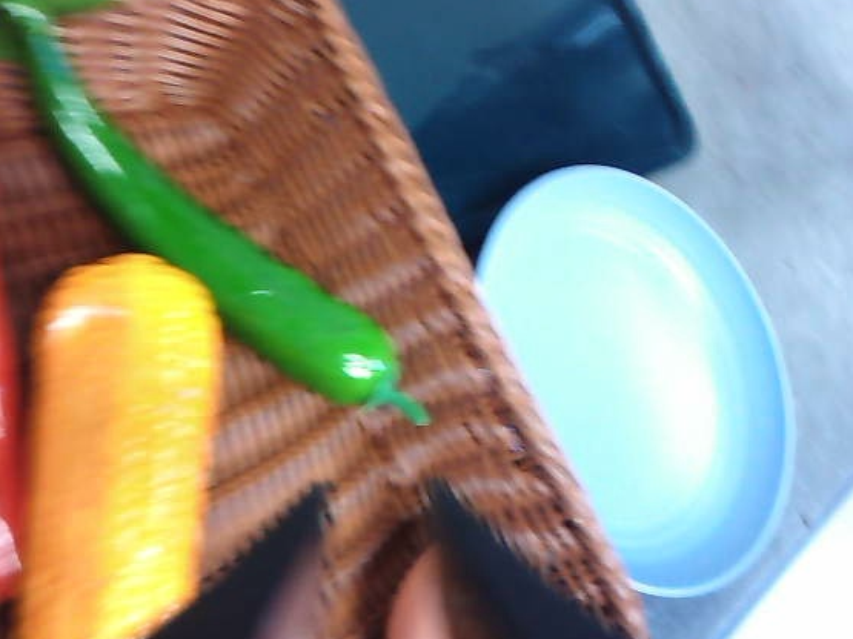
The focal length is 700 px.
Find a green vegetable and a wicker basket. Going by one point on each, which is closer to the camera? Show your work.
Green vegetable: pixel (321, 338), depth: about 22.9 cm
Wicker basket: pixel (232, 68), depth: about 26.1 cm
Compare the depths: 22.9 < 26.1
Closer to the camera: green vegetable
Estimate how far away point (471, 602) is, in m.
0.101
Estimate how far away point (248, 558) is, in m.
0.096
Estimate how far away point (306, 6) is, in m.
0.243
